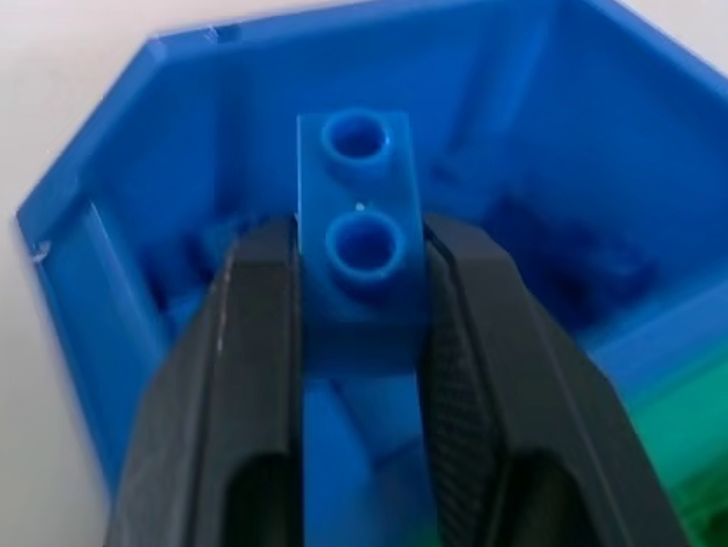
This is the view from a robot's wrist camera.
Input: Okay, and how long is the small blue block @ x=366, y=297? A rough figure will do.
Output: 4 centimetres
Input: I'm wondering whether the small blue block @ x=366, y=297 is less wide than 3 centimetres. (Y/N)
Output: Y
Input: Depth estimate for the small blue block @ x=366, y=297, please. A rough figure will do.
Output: 8 centimetres
